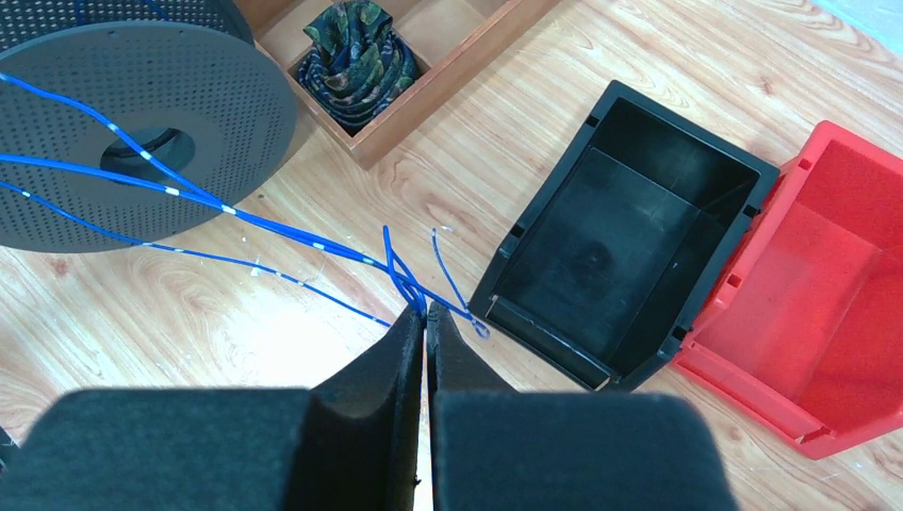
### How long do you think the black bin is?
a: 10.1 centimeters
b: 3.1 centimeters
c: 5.6 centimeters
d: 18.2 centimeters
d

### the depth at the black bin?
a: 35.8 centimeters
b: 61.9 centimeters
a

### How wide do my fingers need to spread to hold the black bin?
a: 6.4 centimeters
b: 3.5 centimeters
c: 11.8 centimeters
c

### Can you see whether the perforated grey spool located at column 167, row 75 or the wooden tray is farther from the camera?
a: the wooden tray
b: the perforated grey spool
a

